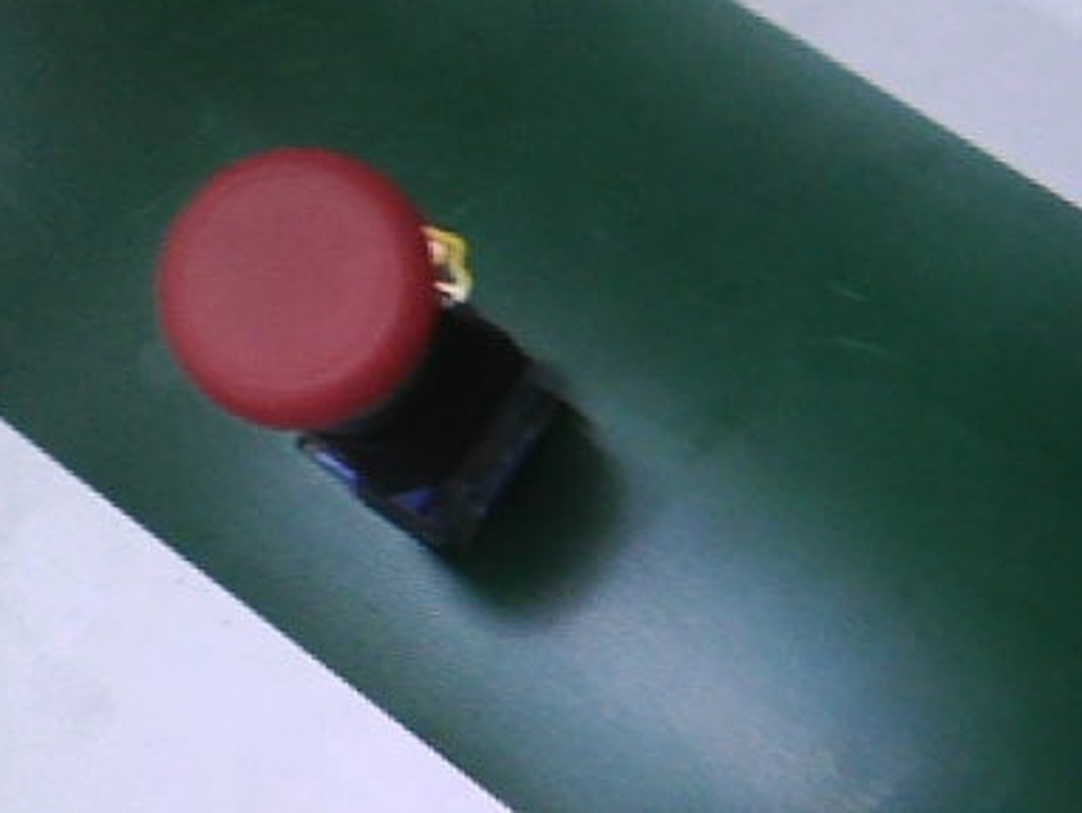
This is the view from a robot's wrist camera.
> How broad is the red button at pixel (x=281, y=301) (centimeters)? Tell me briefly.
The real-world width of the red button at pixel (x=281, y=301) is close to 2.8 cm.
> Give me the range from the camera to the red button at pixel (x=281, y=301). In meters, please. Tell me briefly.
The distance between the lens and the red button at pixel (x=281, y=301) is 0.145 m.
